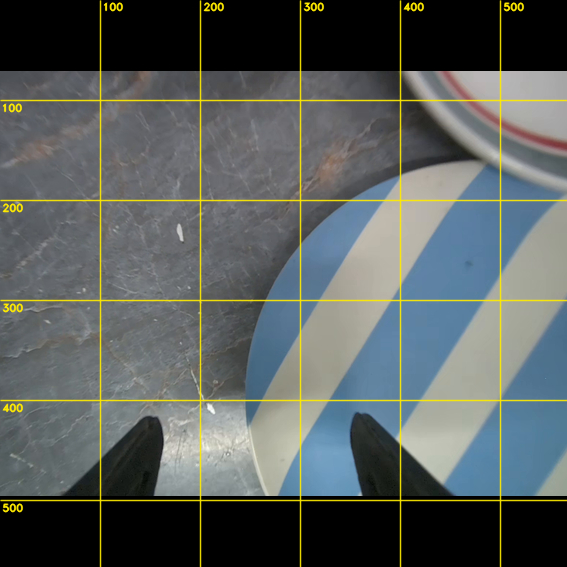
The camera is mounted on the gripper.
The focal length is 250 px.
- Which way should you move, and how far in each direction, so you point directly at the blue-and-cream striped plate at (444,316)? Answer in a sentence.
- Lining the jaws up with the blue-and-cream striped plate at (444,316) requires a translation of 0.091 m right and 0.024 m up.
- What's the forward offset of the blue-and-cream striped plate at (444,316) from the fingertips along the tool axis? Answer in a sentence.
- To be level with the blue-and-cream striped plate at (444,316), the gripper must still advance 0.035 m.
